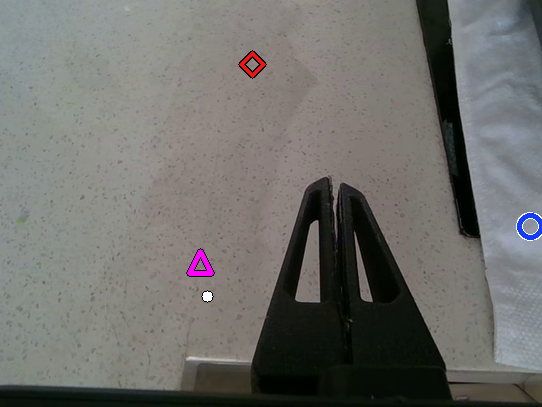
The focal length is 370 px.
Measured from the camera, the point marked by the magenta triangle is 29.4 centimetres away.
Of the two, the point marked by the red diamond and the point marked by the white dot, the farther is the point marked by the red diamond.
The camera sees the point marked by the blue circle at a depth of 28.9 centimetres.
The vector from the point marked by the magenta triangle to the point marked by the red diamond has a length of 23.1 centimetres.
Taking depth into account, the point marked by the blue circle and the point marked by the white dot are 26.9 centimetres apart.
